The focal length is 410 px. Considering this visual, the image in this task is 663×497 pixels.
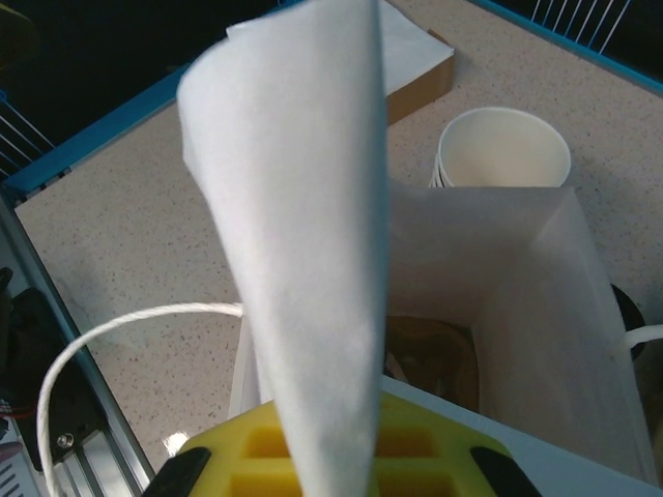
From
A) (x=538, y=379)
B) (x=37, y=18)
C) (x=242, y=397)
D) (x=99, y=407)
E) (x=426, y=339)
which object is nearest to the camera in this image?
(x=242, y=397)

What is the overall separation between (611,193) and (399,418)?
48.7 cm

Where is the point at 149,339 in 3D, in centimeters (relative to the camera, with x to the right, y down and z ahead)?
(-19.7, 9.3, 43.3)

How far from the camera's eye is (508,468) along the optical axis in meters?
0.06

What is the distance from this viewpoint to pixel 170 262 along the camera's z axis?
1.551ft

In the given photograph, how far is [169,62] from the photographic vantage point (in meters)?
0.63

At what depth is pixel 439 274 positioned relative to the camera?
246mm

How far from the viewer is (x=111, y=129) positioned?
59.8cm

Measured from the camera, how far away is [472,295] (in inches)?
10.52

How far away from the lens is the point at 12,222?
527 mm

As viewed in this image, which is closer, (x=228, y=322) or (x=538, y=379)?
(x=538, y=379)

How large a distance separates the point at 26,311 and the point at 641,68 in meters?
0.81

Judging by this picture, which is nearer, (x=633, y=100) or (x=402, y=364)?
(x=402, y=364)

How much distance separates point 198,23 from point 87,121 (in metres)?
0.23

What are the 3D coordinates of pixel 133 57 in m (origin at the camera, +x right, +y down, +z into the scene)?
(-0.293, -0.286, 0.588)

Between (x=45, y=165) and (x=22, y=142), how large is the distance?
0.127 ft

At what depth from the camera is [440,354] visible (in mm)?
353

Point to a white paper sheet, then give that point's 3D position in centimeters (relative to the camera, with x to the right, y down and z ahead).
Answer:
(311, 207), at (-0.2, -0.5, 4.5)
